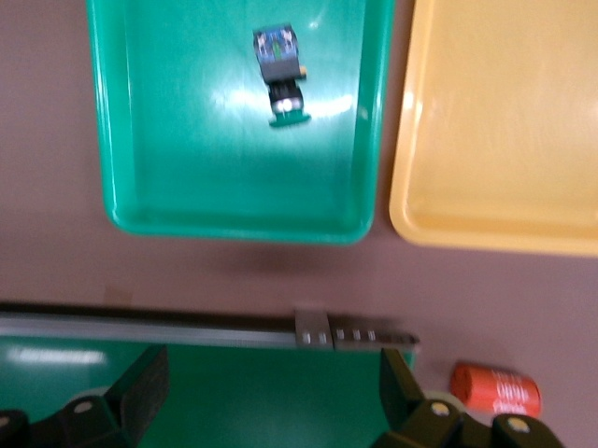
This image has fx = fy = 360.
Given the gripper's current pointing direction, how far ahead of the fingertips is the trays at 252,187?

201 millimeters

lateral/vertical alignment correction for the trays at 252,187

left 35 millimeters, up 75 millimeters

